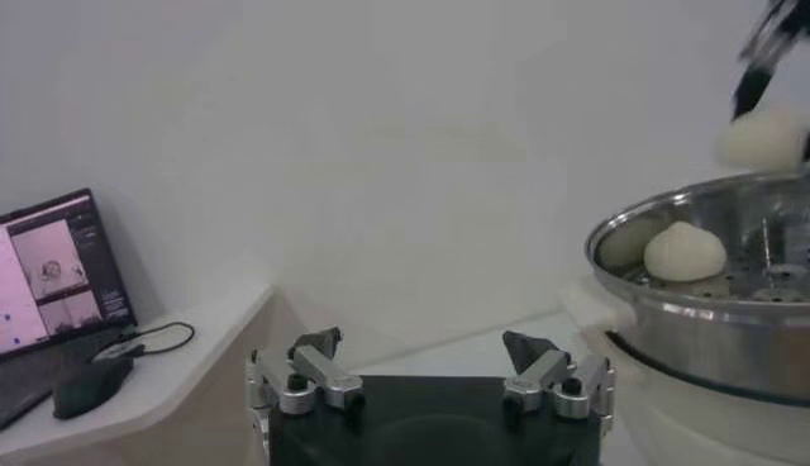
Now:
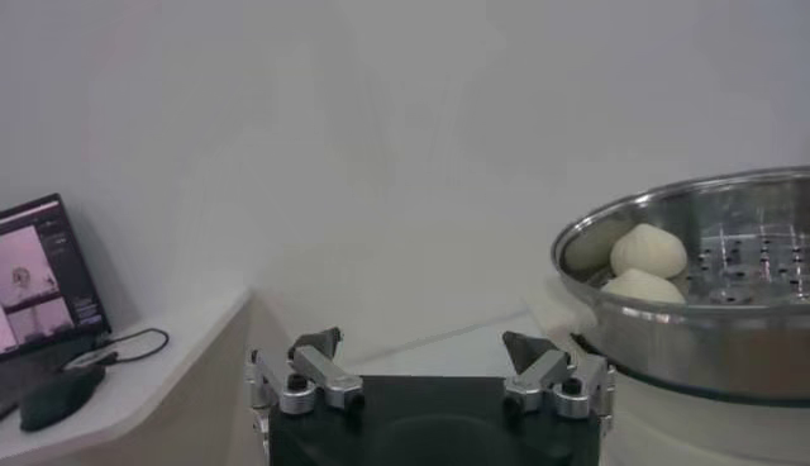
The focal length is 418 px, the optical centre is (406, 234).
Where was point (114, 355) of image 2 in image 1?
[141, 347]
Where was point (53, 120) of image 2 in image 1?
[86, 117]
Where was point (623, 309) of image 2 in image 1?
[664, 306]
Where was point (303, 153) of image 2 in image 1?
[328, 150]
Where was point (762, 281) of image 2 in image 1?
[807, 282]
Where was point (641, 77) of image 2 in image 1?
[674, 73]
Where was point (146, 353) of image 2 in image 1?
[172, 346]
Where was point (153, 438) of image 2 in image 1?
[176, 432]
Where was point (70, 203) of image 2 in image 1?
[100, 197]
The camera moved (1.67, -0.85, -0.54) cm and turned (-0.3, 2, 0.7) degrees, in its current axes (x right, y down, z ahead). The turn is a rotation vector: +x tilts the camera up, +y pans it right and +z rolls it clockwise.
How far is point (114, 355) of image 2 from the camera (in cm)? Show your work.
Match in image 1: (141, 347)
Lens distortion: small
Corrected for the turn = (141, 347) rotated by (0.3, -2, -0.7) degrees = (122, 351)
Shift in x = 122 − 114 = 8 px, too small to triangulate
Depth by eye ≈ 60.6 cm
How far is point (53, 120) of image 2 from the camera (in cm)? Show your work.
Match in image 1: (86, 117)
Lens distortion: small
Corrected for the turn = (86, 117) rotated by (0.3, -2, -0.7) degrees = (60, 115)
Shift in x = 60 − 53 = 7 px, too small to triangulate
Depth by eye ≈ 68.6 cm
